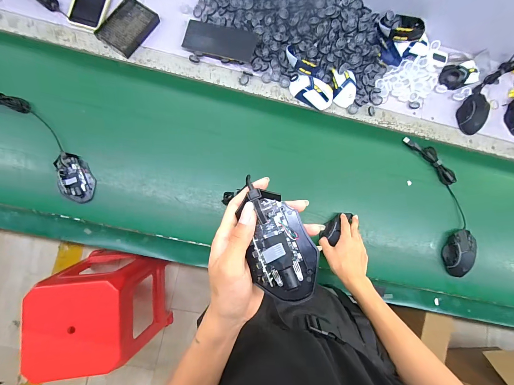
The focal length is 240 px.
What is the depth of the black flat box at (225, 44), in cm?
63.1
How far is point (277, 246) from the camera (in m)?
0.24
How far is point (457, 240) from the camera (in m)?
0.62
